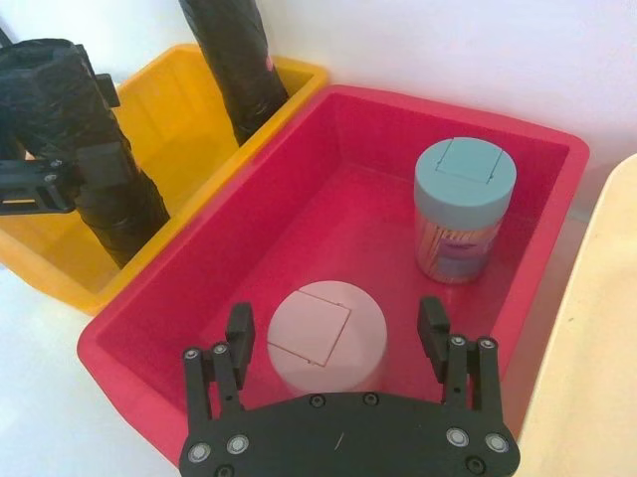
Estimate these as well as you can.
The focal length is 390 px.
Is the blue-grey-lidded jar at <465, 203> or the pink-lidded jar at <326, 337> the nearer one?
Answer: The pink-lidded jar
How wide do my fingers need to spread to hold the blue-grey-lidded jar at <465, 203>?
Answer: Around 1.8 inches
